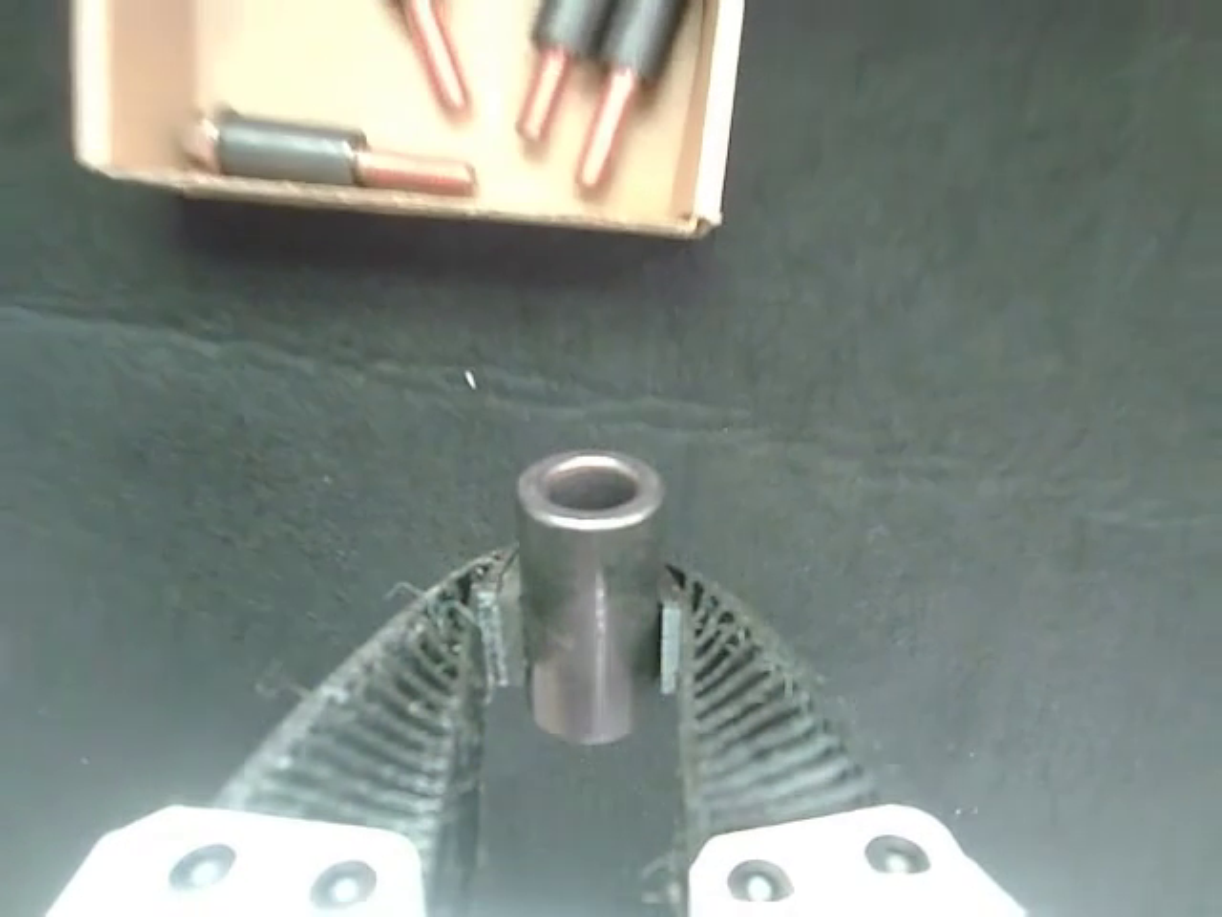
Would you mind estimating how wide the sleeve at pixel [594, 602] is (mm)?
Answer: 19 millimeters.
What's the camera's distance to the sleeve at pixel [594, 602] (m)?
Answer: 0.114 meters.
